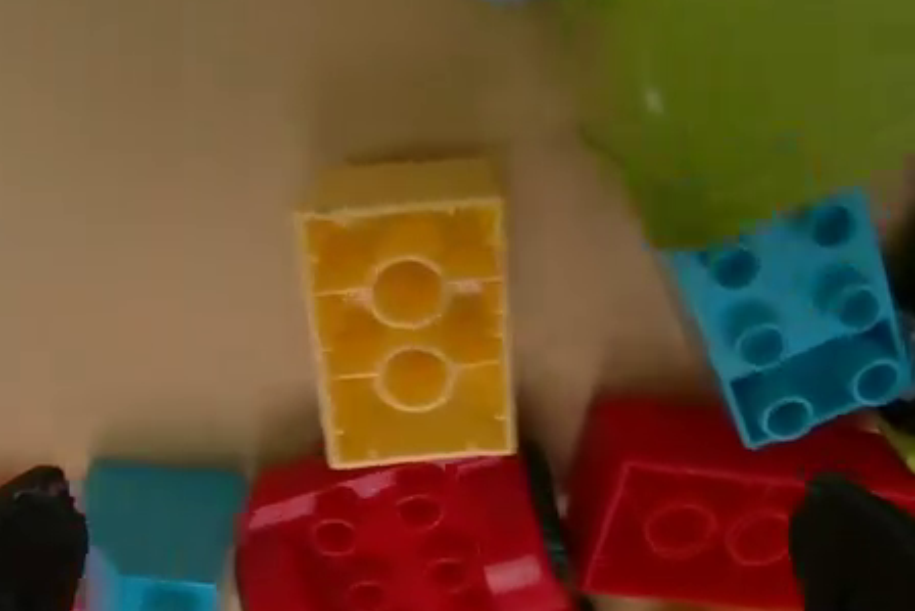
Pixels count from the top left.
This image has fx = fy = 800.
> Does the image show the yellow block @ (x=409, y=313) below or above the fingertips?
above
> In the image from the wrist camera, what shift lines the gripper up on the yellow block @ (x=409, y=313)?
left by 4mm and up by 2mm
